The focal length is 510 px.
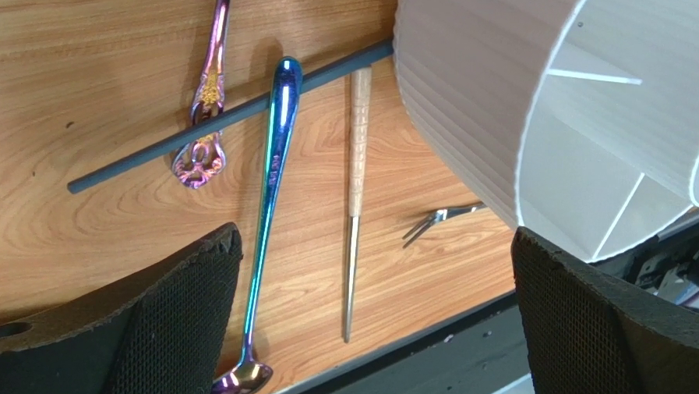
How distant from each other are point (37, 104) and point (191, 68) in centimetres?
5.0

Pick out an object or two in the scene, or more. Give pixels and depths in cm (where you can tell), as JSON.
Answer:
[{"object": "dark chopstick", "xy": [223, 122], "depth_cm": 18.8}, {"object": "holder", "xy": [574, 63]}, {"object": "iridescent spoon", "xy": [270, 204], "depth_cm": 21.6}, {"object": "pale chopstick", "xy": [354, 204], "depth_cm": 25.0}, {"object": "purple utensil", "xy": [219, 40], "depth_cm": 17.2}]

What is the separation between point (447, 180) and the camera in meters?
0.278

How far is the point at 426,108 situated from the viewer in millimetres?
167

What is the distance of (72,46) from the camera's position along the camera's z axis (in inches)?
6.38

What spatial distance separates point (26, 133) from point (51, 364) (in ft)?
0.435

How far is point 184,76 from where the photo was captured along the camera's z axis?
183 mm

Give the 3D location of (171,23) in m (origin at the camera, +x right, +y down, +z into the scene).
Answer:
(-0.059, -0.058, 0.170)

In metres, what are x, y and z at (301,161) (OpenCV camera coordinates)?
(-0.021, -0.016, 0.227)

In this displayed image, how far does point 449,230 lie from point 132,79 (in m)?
0.197

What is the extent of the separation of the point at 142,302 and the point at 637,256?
0.466 m

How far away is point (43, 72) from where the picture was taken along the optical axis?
163mm

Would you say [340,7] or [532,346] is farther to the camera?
[340,7]

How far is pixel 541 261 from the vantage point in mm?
121

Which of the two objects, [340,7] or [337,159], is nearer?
[340,7]

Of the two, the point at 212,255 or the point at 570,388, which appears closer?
the point at 570,388

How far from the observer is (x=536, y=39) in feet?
0.386

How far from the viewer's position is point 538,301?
123 mm
